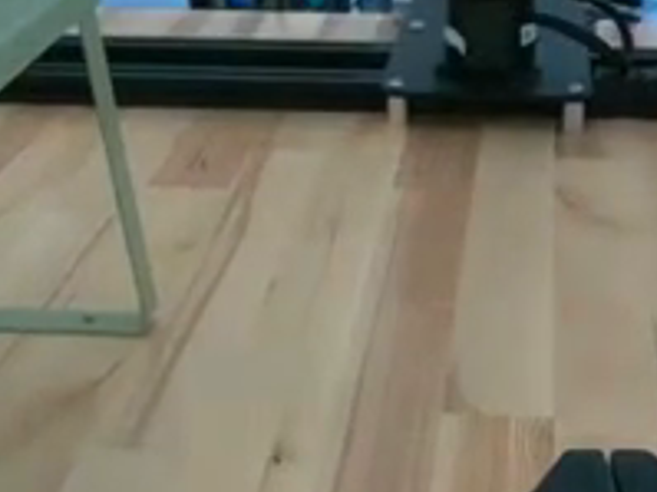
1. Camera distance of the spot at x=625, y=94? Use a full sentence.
The estimated depth of the spot at x=625, y=94 from the camera is 66.6 centimetres.
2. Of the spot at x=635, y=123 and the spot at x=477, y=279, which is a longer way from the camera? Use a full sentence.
Comparing the spot at x=635, y=123 with the spot at x=477, y=279, the object at greater depth is the spot at x=635, y=123.
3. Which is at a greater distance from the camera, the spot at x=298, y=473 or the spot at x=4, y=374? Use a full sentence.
Between the spot at x=298, y=473 and the spot at x=4, y=374, the greater distance from the camera belongs to the spot at x=4, y=374.
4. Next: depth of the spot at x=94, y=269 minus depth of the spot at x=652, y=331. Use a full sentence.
The depth gap between the spot at x=652, y=331 and the farther spot at x=94, y=269 is 8.4 centimetres.
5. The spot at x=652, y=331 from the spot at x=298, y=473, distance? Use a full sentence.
A string stretched from the spot at x=652, y=331 to the spot at x=298, y=473 would measure 17.3 centimetres.
